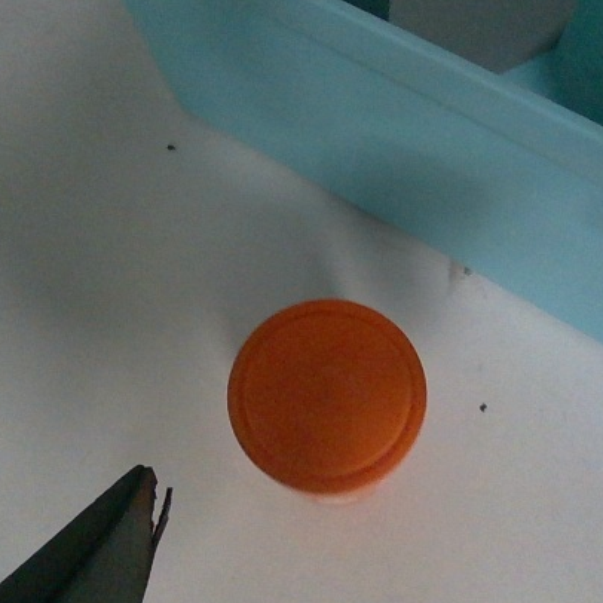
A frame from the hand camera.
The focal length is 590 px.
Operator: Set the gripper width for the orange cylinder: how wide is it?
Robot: about 4.8 centimetres
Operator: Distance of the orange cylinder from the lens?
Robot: about 14.2 centimetres
